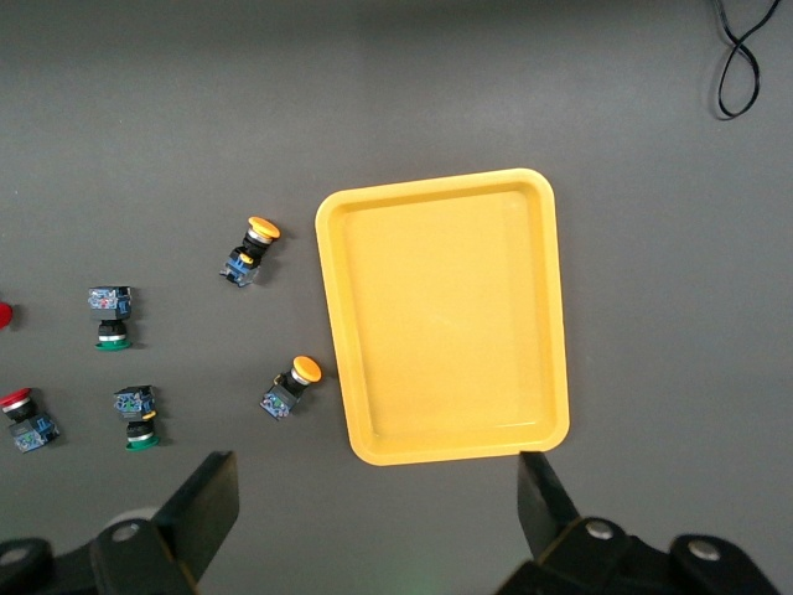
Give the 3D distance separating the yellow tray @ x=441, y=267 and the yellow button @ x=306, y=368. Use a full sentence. The 3D distance between the yellow tray @ x=441, y=267 and the yellow button @ x=306, y=368 comes to 203 mm.
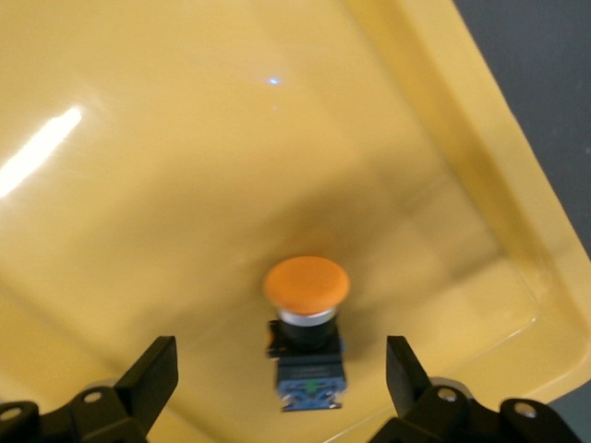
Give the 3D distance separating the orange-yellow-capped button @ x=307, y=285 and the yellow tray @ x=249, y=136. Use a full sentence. The 3D distance between the orange-yellow-capped button @ x=307, y=285 and the yellow tray @ x=249, y=136 comes to 72 mm.
